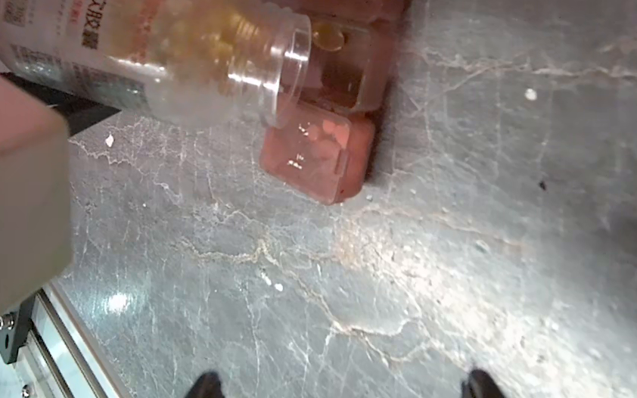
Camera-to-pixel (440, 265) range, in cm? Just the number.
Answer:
17.1
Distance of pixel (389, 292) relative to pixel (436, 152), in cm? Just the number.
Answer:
5.0
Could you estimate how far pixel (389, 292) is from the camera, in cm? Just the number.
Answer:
18.5
